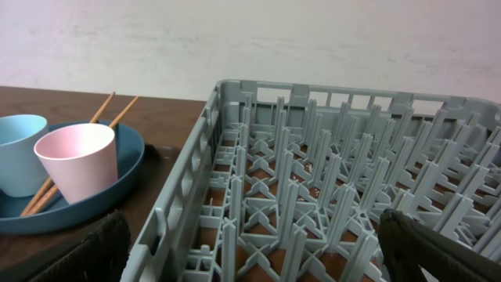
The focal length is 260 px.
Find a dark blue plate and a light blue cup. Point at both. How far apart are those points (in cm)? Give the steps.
Dark blue plate: at (61, 215), depth ≈ 25.0 cm
Light blue cup: at (23, 128), depth ≈ 31.4 cm
Difference across the image ≈ 13.0 cm
Depth difference = 31.4 − 25.0 = 6.4 cm
Total distance = √(difference across the image² + depth difference²) = √(13.0² + 6.4²) = 14.5 cm
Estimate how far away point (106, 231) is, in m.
0.08
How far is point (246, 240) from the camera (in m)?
0.27
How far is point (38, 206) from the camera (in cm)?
28.6
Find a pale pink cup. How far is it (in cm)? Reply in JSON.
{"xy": [89, 157], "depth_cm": 26.1}
